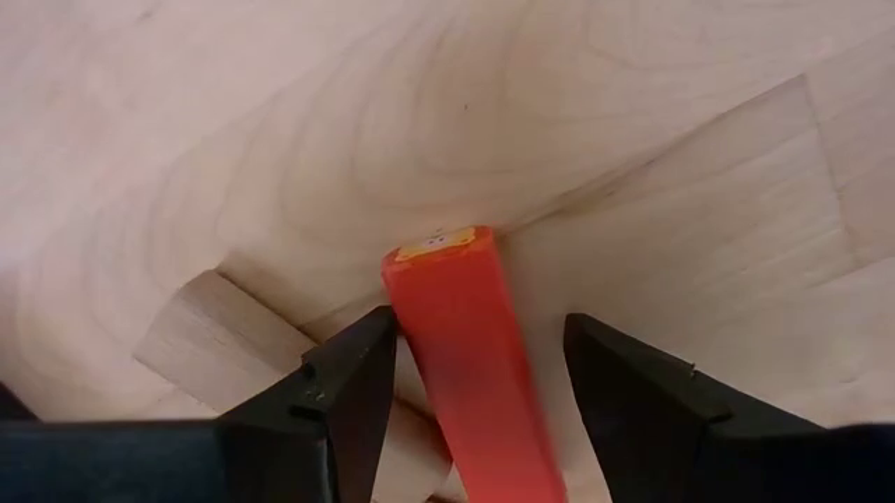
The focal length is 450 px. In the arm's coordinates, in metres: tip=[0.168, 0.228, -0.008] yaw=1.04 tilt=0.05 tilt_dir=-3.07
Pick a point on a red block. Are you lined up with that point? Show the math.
Red block: at (462, 350)
Going straight down, the gripper lands at: (493, 334)
Offset right in the image ~ -0.007 m
Offset up in the image ~ 0.003 m
Image right, in the arm's axes = (cos(yaw), sin(yaw)) = (cos(1.04), sin(1.04)) = (0.506, 0.862)
Image up, in the arm's axes = (-sin(yaw), cos(yaw)) = (-0.862, 0.506)
Move = offset right * image right + offset up * image up = -0.007 * (0.506, 0.862) + 0.003 * (-0.862, 0.506) = (-0.006, -0.005) m
Goal = tip + move = (0.168, 0.228) + (-0.006, -0.005) = (0.162, 0.223) m
Distance to move = sqrt((-0.006)**2 + (-0.005)**2) = 0.008 m
Lined up (within 0.02 m)? 0.008 < 0.02, so yes
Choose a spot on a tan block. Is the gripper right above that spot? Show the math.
Tan block: at (210, 329)
Going straight down, the gripper lands at: (493, 334)
Offset right in the image ~ -0.060 m
Offset up in the image ~ 0.009 m
Image right, in the arm's axes = (cos(yaw), sin(yaw)) = (cos(1.04), sin(1.04)) = (0.506, 0.862)
Image up, in the arm's axes = (-sin(yaw), cos(yaw)) = (-0.862, 0.506)
Move = offset right * image right + offset up * image up = -0.060 * (0.506, 0.862) + 0.009 * (-0.862, 0.506) = (-0.038, -0.047) m
Goal = tip + move = (0.168, 0.228) + (-0.038, -0.047) = (0.130, 0.181) m
Distance to move = sqrt((-0.038)**2 + (-0.047)**2) = 0.060 m
Lined up (within 0.02 m)? 0.060 >= 0.02, so no
